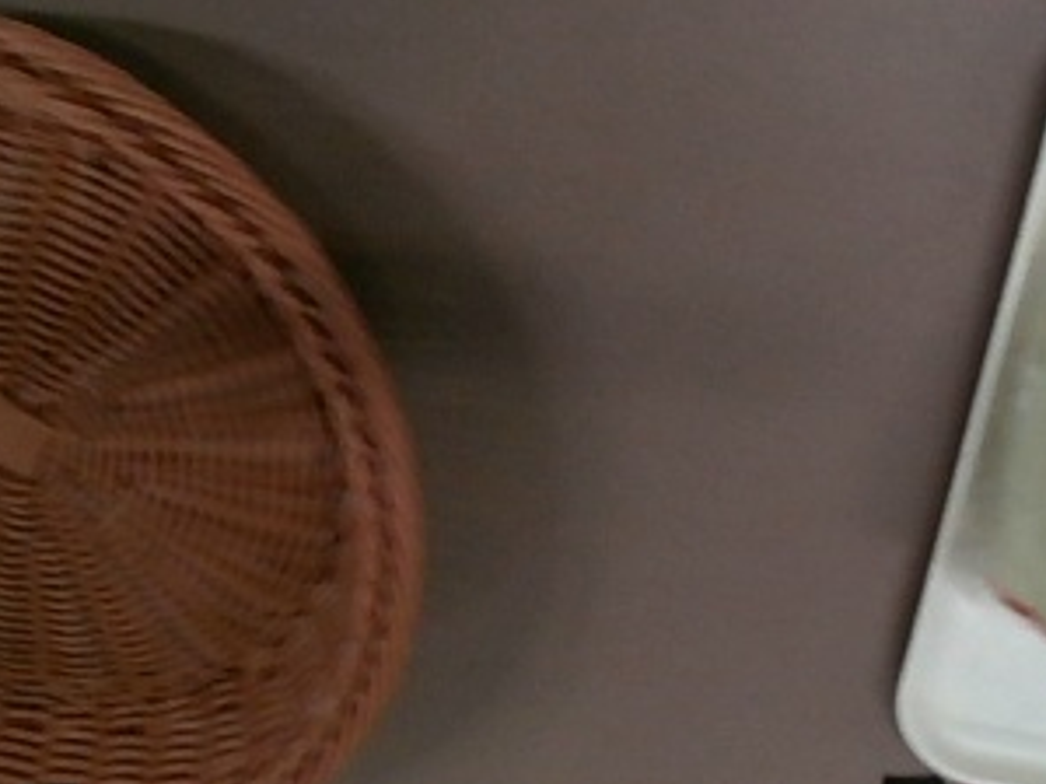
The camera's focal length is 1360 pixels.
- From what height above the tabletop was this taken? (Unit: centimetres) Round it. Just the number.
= 39
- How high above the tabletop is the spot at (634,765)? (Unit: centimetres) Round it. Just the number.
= 0
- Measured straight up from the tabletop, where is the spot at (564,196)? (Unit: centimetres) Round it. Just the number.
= 0
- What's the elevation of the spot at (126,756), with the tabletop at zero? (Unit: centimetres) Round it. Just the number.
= 3
